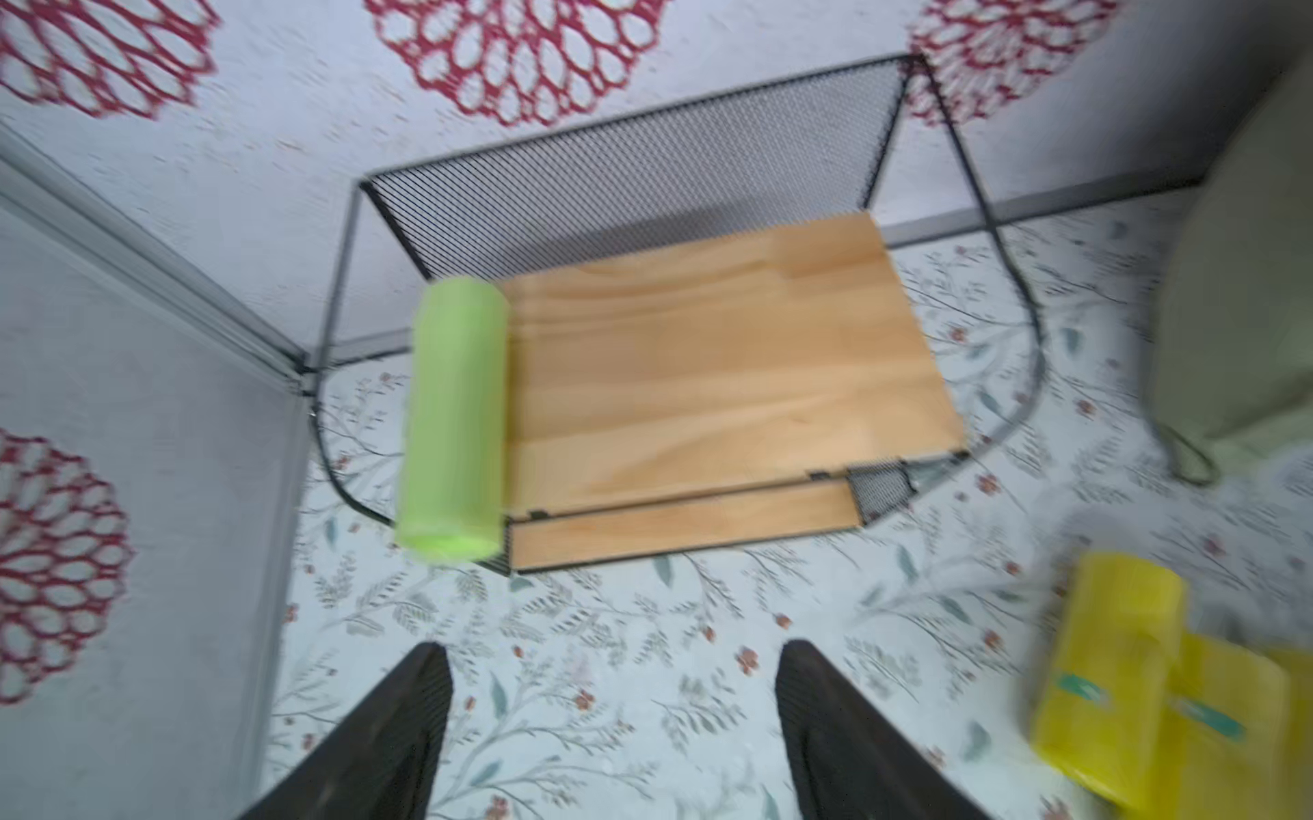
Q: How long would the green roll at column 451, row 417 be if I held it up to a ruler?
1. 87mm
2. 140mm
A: 2
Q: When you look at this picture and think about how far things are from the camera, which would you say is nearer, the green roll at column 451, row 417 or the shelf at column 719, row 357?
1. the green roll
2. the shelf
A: 1
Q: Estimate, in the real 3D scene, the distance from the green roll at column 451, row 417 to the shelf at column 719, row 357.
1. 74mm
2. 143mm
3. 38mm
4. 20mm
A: 2
